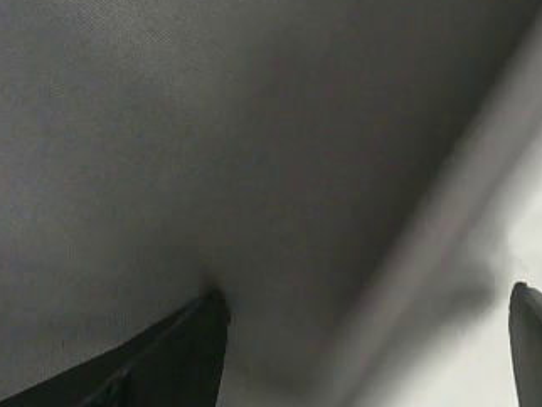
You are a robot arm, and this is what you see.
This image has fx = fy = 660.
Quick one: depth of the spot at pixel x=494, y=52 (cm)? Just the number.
14.9
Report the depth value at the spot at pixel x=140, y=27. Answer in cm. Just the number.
12.2
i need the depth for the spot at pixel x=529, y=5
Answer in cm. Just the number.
14.7
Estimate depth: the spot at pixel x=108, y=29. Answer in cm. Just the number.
12.0
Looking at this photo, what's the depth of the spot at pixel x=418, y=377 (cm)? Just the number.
16.3
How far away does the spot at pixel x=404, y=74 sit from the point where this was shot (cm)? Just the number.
14.3
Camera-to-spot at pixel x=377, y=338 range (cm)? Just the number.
15.7
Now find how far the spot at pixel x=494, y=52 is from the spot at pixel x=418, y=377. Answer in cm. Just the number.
8.2
